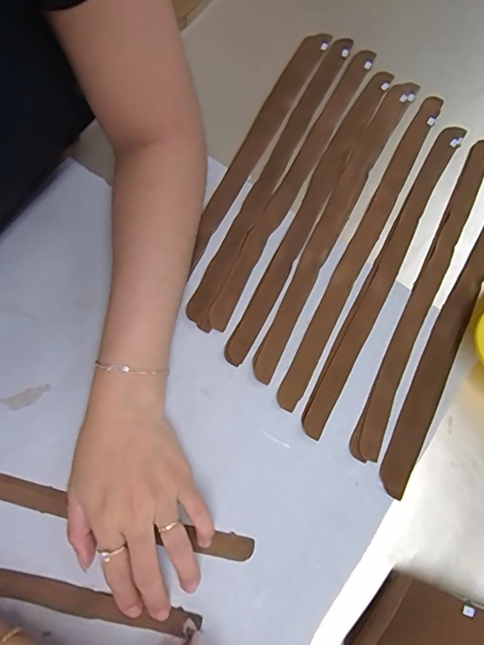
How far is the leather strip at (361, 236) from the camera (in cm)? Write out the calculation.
Opposite edges: (432, 97), (282, 407)
True size ≈ 31.0 cm
Size in the image = √((432 − 282)² + (407 − 97)²) = 344 px
Focal length ≈ 440 px
Distance = focal length × true size / size in the image = 440 × 31.0 / 344 = 39.7 cm
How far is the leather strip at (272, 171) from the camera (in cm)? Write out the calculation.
Opposite edges: (349, 38), (192, 321)
True size ≈ 29.9 cm
Size in the image = √((349 − 192)² + (321 − 38)²) = 324 px
Distance = focal length × true size / size in the image = 440 × 29.9 / 324 = 40.6 cm
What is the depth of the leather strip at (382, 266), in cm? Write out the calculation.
Opposite edges: (453, 127), (306, 435)
True size ≈ 30.3 cm
Size in the image = √((453 − 306)² + (435 − 127)²) = 341 px
Distance = focal length × true size / size in the image = 440 × 30.3 / 341 = 39.1 cm
